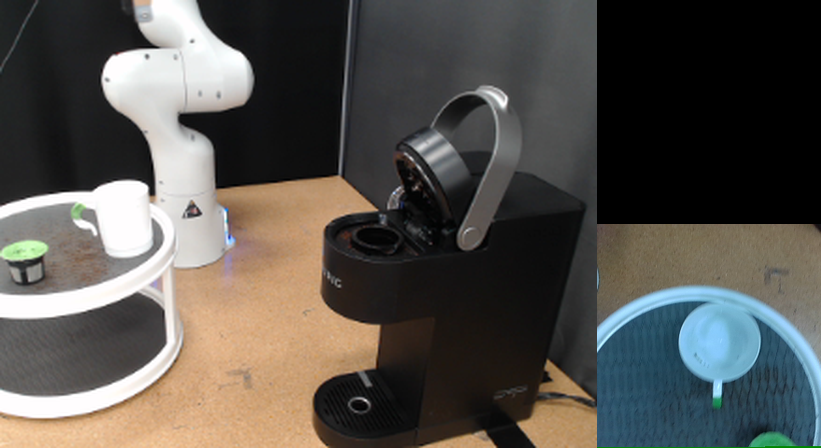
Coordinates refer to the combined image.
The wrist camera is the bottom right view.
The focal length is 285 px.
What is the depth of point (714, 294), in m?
0.327
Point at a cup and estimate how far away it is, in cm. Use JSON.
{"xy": [719, 341], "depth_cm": 32.1}
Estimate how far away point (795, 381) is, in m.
0.331
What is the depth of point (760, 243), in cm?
52.2
